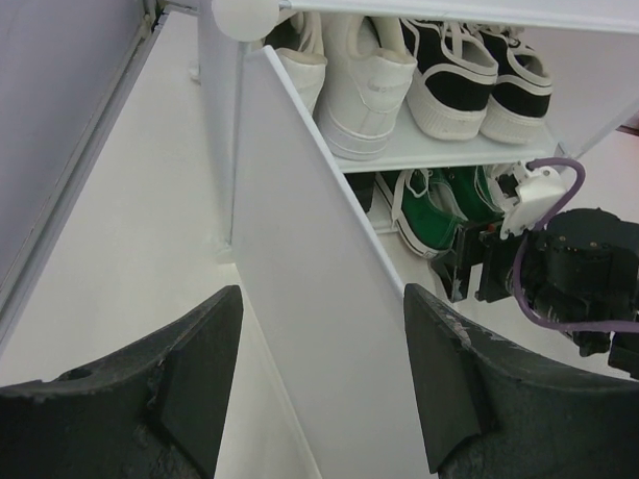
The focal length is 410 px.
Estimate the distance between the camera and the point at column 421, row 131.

43.5 cm

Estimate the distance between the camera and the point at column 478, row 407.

7.5 cm

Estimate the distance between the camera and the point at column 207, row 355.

10.4 cm

